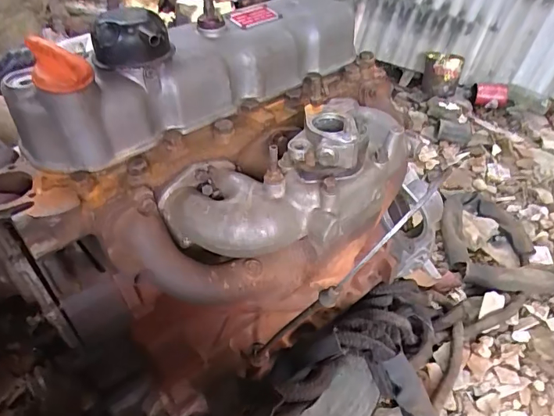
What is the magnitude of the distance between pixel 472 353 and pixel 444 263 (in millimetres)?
294

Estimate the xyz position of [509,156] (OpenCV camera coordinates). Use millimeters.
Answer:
(815, -182, 1580)

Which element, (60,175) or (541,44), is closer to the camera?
(60,175)

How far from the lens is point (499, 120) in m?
1.766

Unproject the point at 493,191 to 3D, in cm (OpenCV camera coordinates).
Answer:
(69.7, -5.4, 144.9)

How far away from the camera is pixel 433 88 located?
1809 millimetres

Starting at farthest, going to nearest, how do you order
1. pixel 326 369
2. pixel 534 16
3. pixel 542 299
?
pixel 534 16 → pixel 542 299 → pixel 326 369

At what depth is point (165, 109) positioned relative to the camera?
48.6 centimetres

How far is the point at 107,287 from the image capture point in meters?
0.470

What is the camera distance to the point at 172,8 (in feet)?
5.137

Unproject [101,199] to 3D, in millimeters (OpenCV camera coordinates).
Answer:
(-171, -9, 447)

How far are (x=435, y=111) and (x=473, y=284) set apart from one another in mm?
871

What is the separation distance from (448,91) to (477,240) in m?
0.825

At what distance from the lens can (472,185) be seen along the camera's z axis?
1449 mm

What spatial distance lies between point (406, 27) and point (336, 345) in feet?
5.037

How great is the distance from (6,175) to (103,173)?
95mm

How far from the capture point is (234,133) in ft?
1.674

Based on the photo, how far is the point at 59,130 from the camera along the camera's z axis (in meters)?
0.433

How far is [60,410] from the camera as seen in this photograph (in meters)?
0.649

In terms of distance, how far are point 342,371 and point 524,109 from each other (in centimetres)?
146.9

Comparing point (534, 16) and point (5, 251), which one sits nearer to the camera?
point (5, 251)

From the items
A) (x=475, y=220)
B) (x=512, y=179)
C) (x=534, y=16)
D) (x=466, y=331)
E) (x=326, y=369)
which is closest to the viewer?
(x=326, y=369)
